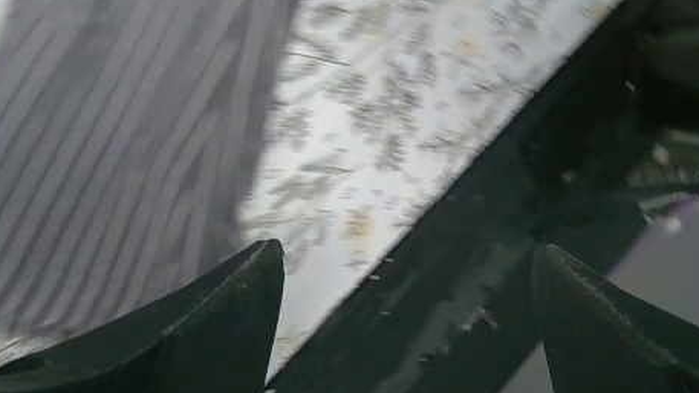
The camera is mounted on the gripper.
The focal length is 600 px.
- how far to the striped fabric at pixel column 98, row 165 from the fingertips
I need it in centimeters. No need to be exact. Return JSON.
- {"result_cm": 13}
